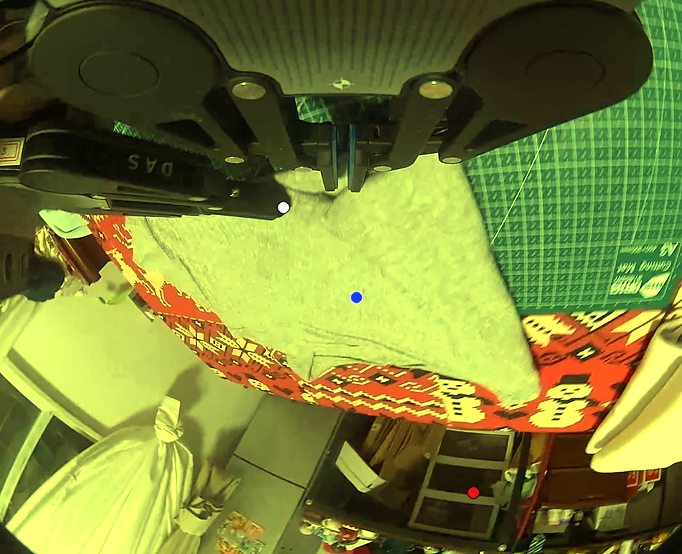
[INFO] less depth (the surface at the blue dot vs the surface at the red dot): the surface at the blue dot
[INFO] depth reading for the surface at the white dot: 0.19 metres
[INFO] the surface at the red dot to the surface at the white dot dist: 1.79 metres
